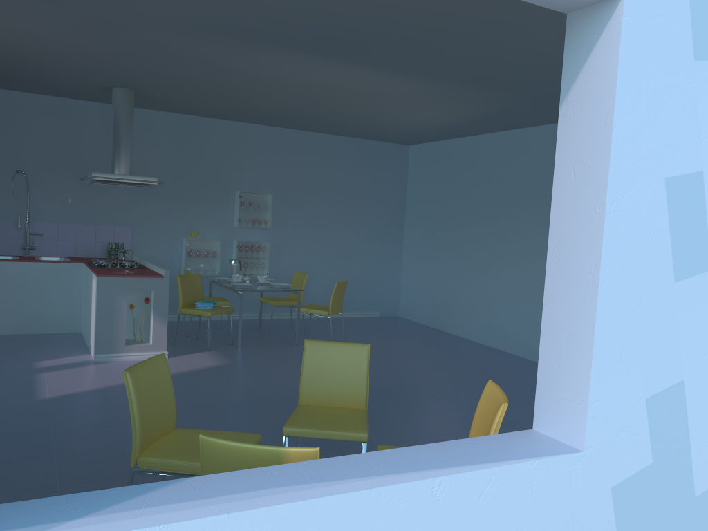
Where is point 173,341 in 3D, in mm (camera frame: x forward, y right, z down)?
(6155, -1808, 767)

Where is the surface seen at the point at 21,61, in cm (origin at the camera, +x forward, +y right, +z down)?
(515, -279, -171)

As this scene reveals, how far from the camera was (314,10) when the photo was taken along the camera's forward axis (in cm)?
345

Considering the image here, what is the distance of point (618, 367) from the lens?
1.77 meters

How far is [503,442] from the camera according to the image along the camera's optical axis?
69.9 inches

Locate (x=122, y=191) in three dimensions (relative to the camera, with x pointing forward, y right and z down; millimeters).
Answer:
(7100, -2678, -861)

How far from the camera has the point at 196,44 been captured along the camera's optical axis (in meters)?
4.30

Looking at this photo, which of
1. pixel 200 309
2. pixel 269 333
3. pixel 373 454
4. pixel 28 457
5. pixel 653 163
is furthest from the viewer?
pixel 269 333

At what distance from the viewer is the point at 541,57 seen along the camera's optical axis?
13.4 feet

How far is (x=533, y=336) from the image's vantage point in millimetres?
6446

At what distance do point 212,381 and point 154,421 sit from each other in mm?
2401

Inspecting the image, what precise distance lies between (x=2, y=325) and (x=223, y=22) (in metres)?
4.15

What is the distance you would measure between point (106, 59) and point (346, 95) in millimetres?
2061

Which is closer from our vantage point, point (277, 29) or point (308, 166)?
point (277, 29)

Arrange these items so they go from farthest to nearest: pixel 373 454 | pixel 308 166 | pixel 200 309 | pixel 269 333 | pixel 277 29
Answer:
pixel 308 166
pixel 269 333
pixel 200 309
pixel 277 29
pixel 373 454

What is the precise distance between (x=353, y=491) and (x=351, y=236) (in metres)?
7.24

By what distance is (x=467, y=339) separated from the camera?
7.44m

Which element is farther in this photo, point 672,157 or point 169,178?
point 169,178

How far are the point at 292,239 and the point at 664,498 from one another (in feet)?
21.5

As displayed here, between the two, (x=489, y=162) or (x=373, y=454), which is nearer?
(x=373, y=454)

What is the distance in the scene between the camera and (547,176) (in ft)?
21.1

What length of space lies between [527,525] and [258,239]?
6.58 m

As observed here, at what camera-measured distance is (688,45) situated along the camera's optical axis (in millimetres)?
1793
